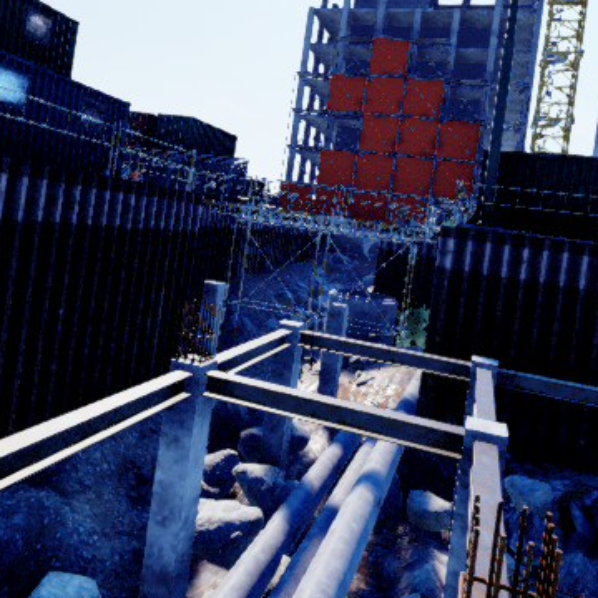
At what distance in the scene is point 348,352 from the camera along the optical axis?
14049 mm

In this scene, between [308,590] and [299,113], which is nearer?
[308,590]

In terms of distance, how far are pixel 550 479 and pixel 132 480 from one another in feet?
34.8

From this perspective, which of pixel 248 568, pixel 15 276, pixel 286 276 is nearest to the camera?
pixel 248 568

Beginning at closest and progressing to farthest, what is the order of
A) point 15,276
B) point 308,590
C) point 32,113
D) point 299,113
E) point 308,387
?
point 308,590
point 15,276
point 32,113
point 308,387
point 299,113

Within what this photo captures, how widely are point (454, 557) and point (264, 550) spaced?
3854mm

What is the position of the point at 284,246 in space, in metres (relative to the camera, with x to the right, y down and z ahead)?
(-0.92, -3.81, 36.67)

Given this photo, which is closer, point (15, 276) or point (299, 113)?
point (15, 276)

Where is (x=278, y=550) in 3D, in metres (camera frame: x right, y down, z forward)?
(-0.36, 4.68, 10.96)

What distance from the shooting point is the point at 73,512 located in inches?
454

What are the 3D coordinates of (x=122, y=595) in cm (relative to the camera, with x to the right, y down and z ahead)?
(-306, 508, 1033)

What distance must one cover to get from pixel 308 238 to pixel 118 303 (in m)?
27.8

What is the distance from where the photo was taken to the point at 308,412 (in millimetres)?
9167

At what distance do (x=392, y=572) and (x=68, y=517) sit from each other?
22.9 ft

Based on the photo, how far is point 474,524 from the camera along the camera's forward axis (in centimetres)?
343

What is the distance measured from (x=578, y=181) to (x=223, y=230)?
17873mm

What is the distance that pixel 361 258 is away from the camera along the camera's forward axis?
146 ft

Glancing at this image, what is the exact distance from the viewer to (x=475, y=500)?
3.70 m

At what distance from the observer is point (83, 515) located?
11.6 meters

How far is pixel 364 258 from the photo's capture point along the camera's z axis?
44506 millimetres

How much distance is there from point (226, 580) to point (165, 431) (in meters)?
2.68

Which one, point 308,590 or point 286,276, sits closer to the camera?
point 308,590

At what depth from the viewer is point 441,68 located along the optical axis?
182 ft
